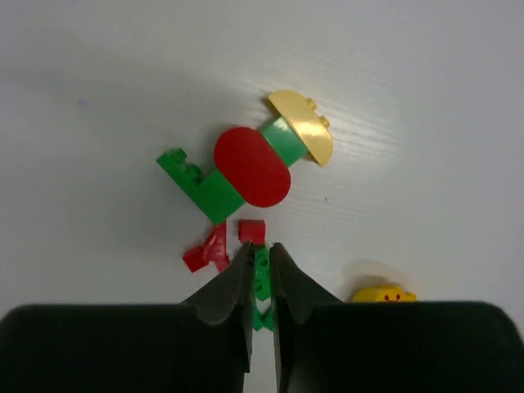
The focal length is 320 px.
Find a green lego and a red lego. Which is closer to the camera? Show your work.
Green lego: pixel (211, 192), depth ≈ 22.8 cm
Red lego: pixel (251, 229), depth ≈ 25.7 cm
Comparison: 22.8 < 25.7
Answer: green lego
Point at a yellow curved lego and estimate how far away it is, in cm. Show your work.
Pixel: (295, 108)
Endpoints: (282, 90), (332, 154)
Span in the image = √((332 − 282)² + (154 − 90)²) = 81 px
True span ≈ 5.7 cm
Distance = focal length × true span / span in the image = 320 × 5.7 / 81 = 22.5 cm
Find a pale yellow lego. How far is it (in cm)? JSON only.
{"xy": [388, 292], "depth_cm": 27.1}
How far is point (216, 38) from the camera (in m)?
0.23
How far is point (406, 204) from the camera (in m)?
0.28
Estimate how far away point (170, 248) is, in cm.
26.6
